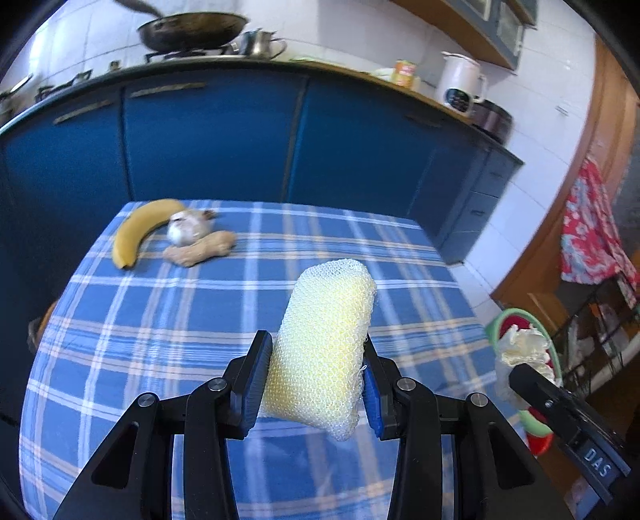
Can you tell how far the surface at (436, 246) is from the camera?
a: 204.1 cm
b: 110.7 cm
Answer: b
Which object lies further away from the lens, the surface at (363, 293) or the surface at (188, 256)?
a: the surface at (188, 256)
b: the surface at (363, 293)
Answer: a
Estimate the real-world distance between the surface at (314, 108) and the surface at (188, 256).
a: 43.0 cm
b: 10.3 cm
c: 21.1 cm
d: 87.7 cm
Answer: a
